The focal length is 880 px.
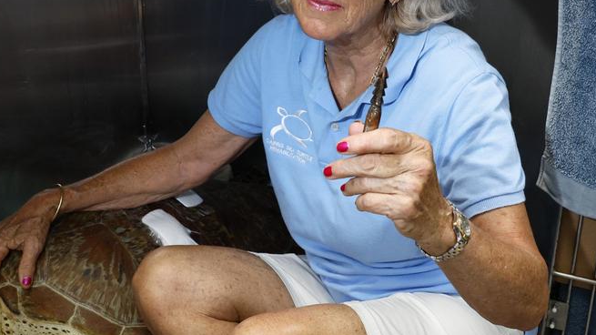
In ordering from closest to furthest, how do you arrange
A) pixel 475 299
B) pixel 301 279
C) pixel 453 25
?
pixel 475 299, pixel 301 279, pixel 453 25

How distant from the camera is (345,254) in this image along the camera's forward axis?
121 centimetres

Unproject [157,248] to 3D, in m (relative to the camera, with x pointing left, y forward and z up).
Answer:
(0.21, 1.34, -0.12)

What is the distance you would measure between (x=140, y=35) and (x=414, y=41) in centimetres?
73

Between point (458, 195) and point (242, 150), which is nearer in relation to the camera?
point (458, 195)

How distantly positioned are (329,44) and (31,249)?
0.55m

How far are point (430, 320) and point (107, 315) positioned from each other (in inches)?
19.6

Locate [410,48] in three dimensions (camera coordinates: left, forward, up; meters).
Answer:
(-0.15, 1.15, 0.16)

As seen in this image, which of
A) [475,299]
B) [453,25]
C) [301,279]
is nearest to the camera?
[475,299]

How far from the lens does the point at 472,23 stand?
162cm

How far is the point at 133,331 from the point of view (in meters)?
1.31

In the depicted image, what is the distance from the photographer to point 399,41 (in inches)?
45.7

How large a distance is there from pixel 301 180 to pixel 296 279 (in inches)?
5.7

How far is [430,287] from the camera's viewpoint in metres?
1.17

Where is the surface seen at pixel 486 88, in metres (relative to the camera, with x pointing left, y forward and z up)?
(-0.23, 1.09, 0.10)

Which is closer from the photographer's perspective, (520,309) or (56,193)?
(520,309)

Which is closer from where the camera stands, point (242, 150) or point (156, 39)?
point (242, 150)

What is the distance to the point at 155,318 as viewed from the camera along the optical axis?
3.81 ft

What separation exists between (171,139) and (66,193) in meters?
0.49

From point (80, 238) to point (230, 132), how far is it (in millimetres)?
280

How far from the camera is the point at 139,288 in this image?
117 centimetres

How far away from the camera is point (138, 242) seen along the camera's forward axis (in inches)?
53.0

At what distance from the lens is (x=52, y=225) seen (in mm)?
1377
